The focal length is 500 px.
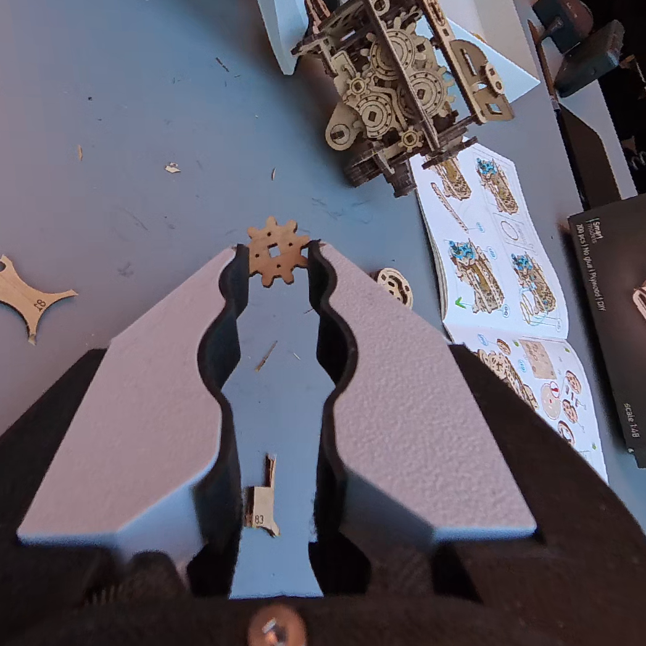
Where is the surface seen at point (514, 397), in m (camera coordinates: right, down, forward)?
(0.032, 0.012, 0.088)

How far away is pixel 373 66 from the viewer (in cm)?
22.2

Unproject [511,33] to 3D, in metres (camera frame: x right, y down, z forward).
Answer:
(0.168, -0.263, 0.446)

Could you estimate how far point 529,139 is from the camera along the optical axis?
1.505 feet

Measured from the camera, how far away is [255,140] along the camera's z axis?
23.4 cm

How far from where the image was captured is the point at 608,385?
1.321ft

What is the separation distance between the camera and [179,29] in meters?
0.22

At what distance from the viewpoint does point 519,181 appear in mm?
417

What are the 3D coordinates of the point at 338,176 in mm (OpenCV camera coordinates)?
(7, -81, 266)

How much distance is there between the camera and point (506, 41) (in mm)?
448

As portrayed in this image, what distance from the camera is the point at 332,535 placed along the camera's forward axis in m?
0.19

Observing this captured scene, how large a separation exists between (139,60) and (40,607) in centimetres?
21.2

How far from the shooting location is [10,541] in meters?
0.06
